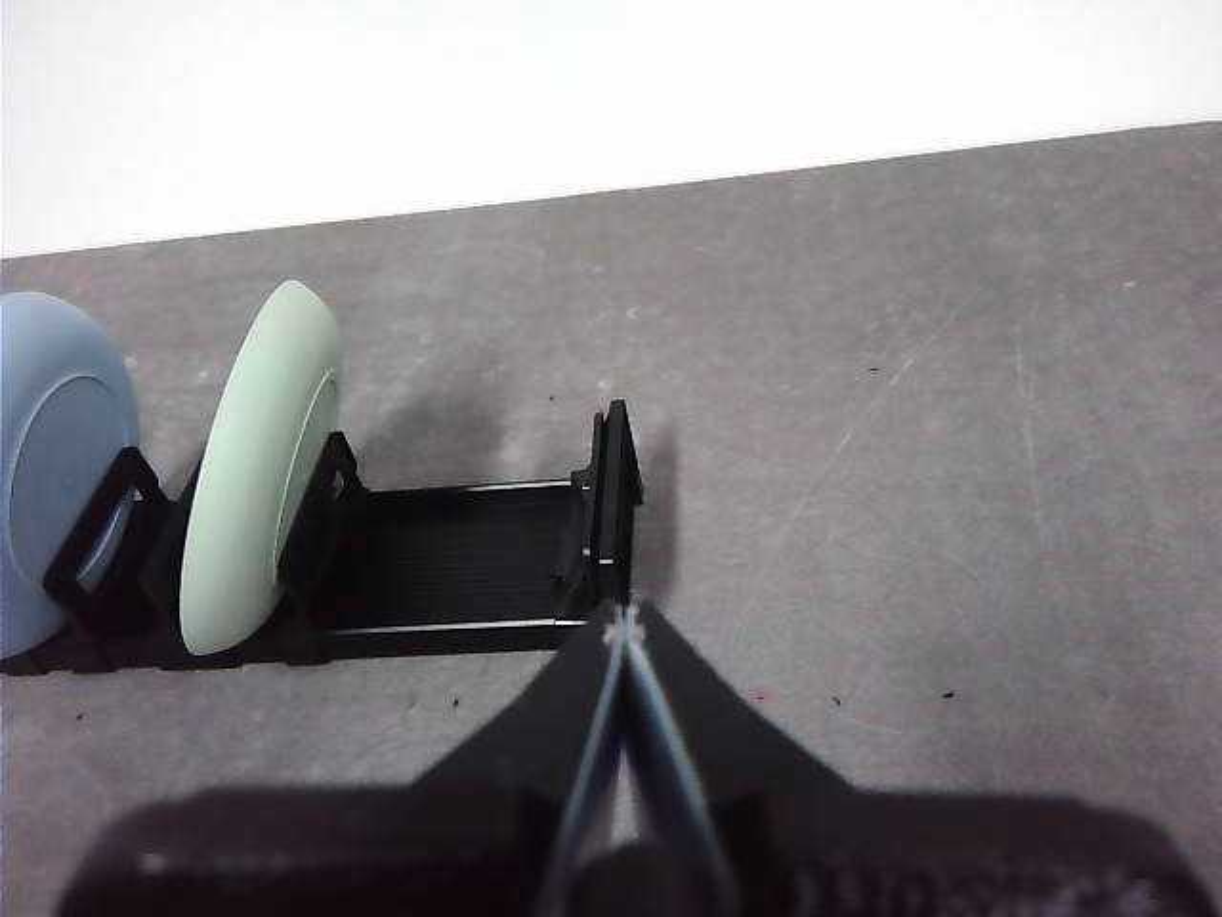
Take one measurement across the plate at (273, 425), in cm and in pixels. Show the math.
Actual size ≈ 17.7 cm
Edge pixels: (200, 653), (315, 295)
Size in the image = √((315 − 200)² + (653 − 295)²) = 376 px
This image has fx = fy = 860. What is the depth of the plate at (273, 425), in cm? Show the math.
Depth = focal length × actual size / size in the image = 860 × 17.7 / 376 = 40.5 cm
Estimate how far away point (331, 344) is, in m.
0.431
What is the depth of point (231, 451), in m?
0.358
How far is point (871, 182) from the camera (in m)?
0.763
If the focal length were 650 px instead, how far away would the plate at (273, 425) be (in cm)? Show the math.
Depth = focal length × actual size / size in the image = 650 × 17.7 / 376 = 30.6 cm
